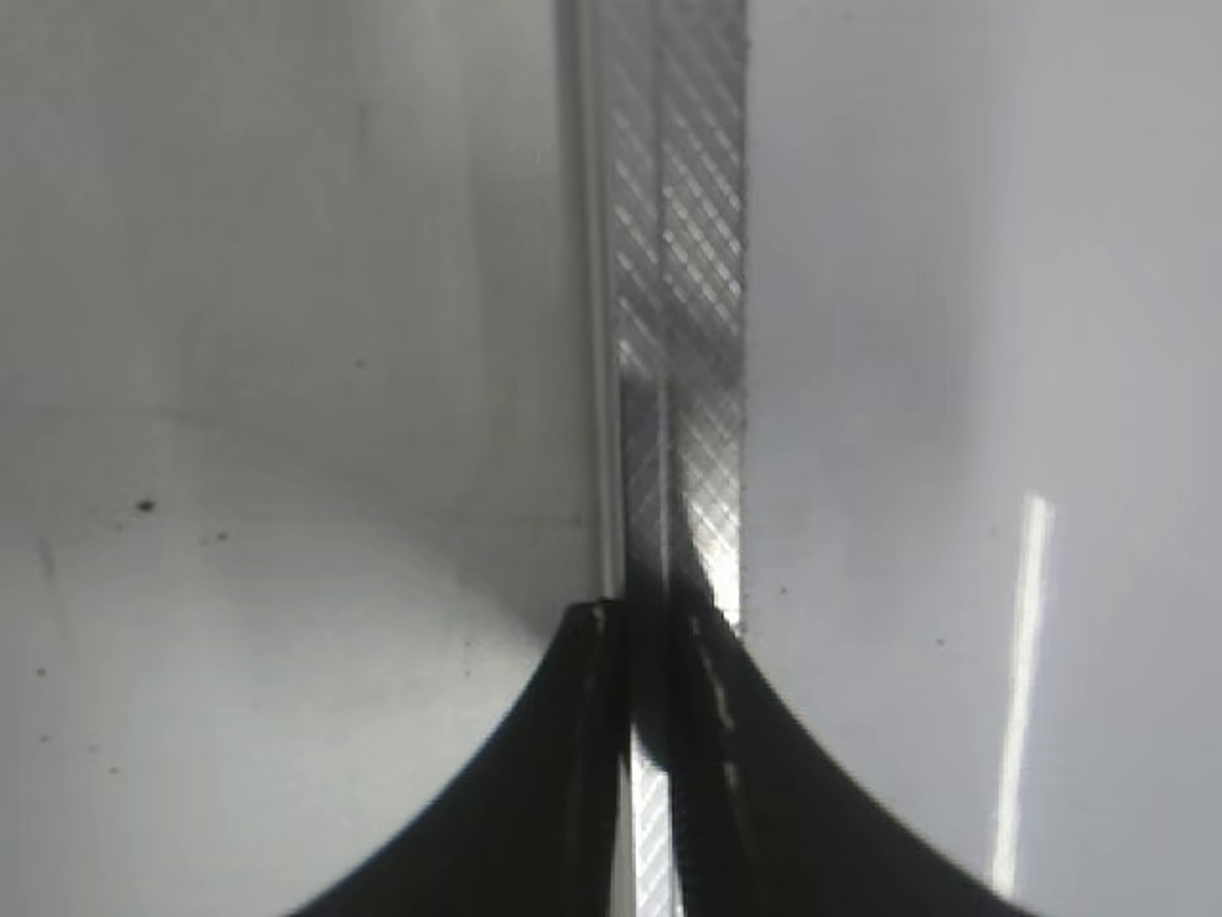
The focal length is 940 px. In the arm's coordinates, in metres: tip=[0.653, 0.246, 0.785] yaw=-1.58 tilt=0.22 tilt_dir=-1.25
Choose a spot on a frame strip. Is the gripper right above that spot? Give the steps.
Frame strip: at (676, 289)
Spot straight below the gripper: (619, 671)
Error right in the image ≈ 0.005 m
Error up in the image ≈ 0.052 m
Image right, in the arm's axes = (cos(yaw), sin(yaw)) = (cos(-1.58), sin(-1.58)) = (-0.009, -1.000)
Image up, in the arm's axes = (-sin(yaw), cos(yaw)) = (1.000, -0.009)
Move = error right × image right + error up × image up = 0.005 × (-0.009, -1.000) + 0.052 × (1.000, -0.009) = (0.052, -0.005) m
Target = tip + move = (0.653, 0.246) + (0.052, -0.005) = (0.705, 0.241) m
Length of the move = √(0.052² + (-0.005)²) = 0.052 m
Lined up (within 0.02 m)? 0.052 ≥ 0.02, so no
